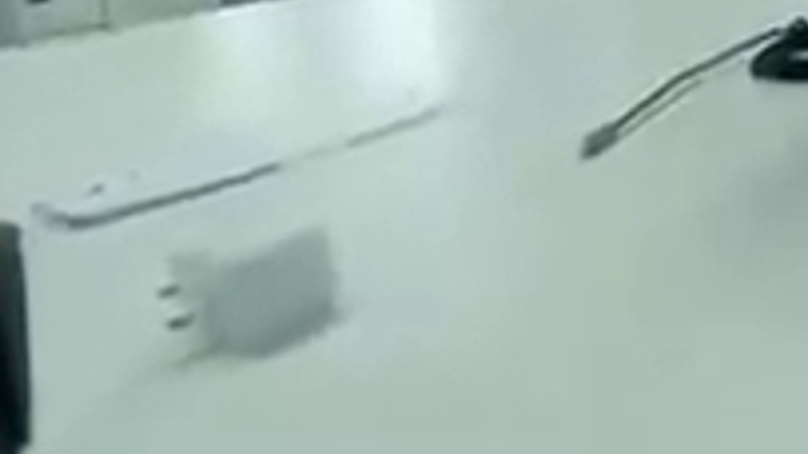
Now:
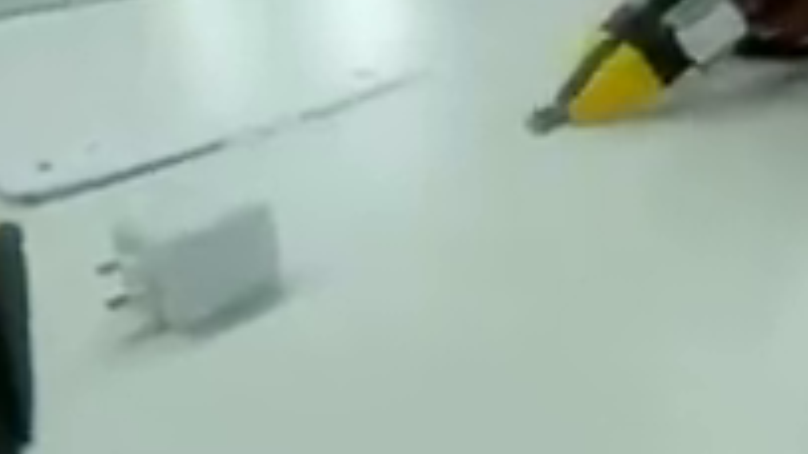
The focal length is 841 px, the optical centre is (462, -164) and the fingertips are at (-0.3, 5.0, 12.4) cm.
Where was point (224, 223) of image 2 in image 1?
[281, 246]
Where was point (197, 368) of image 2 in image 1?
[251, 387]
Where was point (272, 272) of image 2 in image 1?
[329, 295]
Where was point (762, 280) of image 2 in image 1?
[801, 301]
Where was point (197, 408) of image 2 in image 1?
[252, 425]
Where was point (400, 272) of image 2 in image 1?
[449, 294]
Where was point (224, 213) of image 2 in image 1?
[282, 236]
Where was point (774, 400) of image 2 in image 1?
out of view
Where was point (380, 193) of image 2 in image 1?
[428, 217]
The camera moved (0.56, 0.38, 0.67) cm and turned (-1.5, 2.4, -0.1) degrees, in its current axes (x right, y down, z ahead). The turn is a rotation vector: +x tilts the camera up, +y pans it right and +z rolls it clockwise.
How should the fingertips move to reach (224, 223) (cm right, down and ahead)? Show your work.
In image 1: (281, 246)
Lens distortion: too large to triangulate
Depth by eye: about 24.5 cm
Right of the camera: about -7.8 cm
Down from the camera: about 12.6 cm
From the fingertips = (right, down, depth) - fingertips = (-7.8, 12.6, 24.5) - (-0.3, 5.0, 12.4) = (-7.5, 7.6, 12.1) cm
Is that point where the fingertips would close? no
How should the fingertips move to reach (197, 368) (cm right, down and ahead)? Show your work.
In image 1: (251, 387)
Lens distortion: too large to triangulate
Depth by eye: about 20.3 cm
Right of the camera: about -7.9 cm
Down from the camera: about 15.7 cm
From the fingertips = (right, down, depth) - fingertips = (-7.9, 15.7, 20.3) - (-0.3, 5.0, 12.4) = (-7.6, 10.7, 7.9) cm
Is that point where the fingertips would close? no
